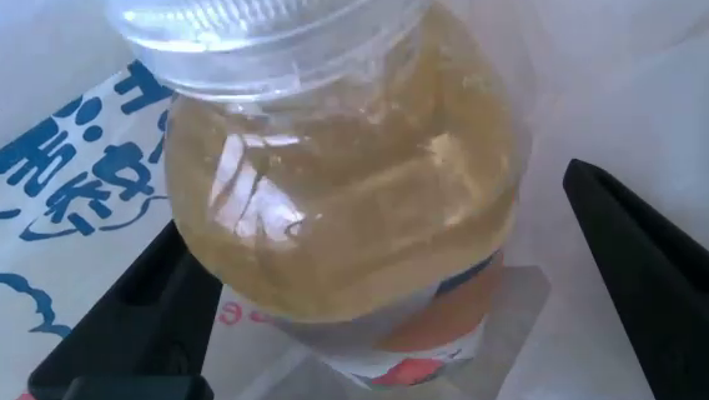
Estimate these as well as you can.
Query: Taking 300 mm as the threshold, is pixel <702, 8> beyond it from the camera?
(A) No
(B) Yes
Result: A
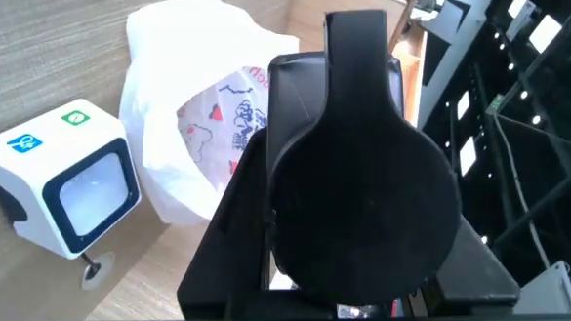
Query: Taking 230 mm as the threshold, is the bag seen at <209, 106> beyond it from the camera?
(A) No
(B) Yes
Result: B
